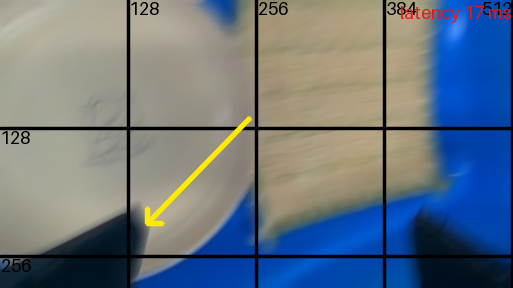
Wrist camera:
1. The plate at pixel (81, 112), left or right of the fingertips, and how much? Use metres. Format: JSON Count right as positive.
{"right_m": -0.133}
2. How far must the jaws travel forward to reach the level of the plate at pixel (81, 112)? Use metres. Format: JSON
{"value_m": 0.134}
